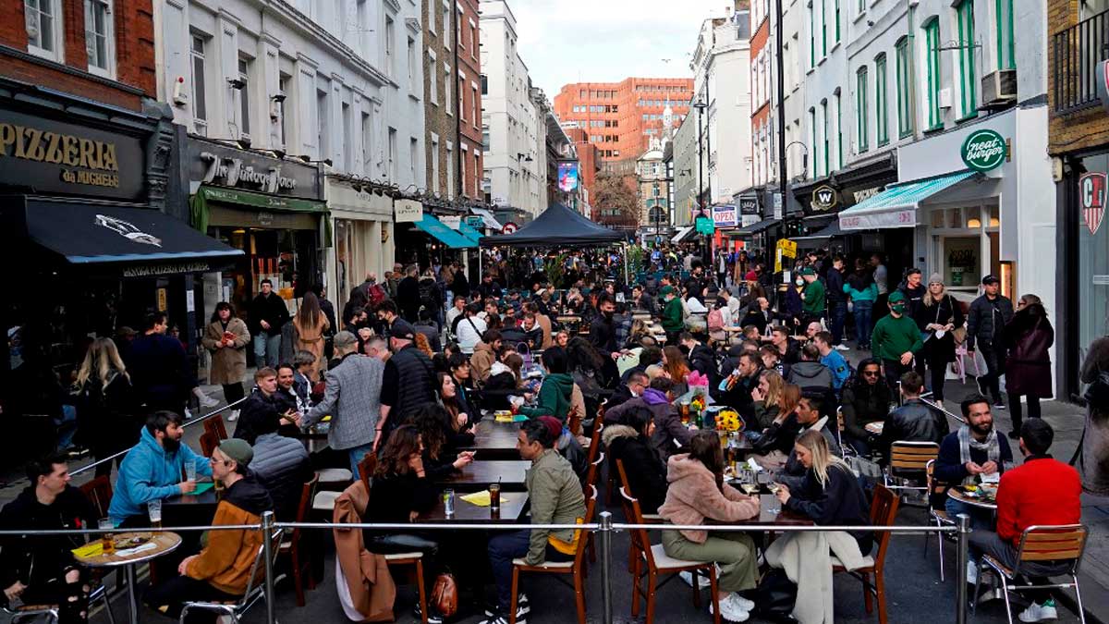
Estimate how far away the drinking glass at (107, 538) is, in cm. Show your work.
Edges: (104, 518), (110, 554)
Physical span ≈ 24.4 cm
Span in pixels = √((110 - 104)² + (554 - 518)²) = 36 px
Focal length ≈ 1020 px
Distance from the camera = focal length × physical span / span in pixels = 1020 × 24.4 / 36 = 691.3 cm
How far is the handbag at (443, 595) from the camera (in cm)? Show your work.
Edges: (444, 573), (444, 618)
Physical span ≈ 32.3 cm
Span in pixels = 618 - 573 = 45 px
Distance from the camera = focal length × physical span / span in pixels = 1020 × 32.3 / 45 = 732.1 cm
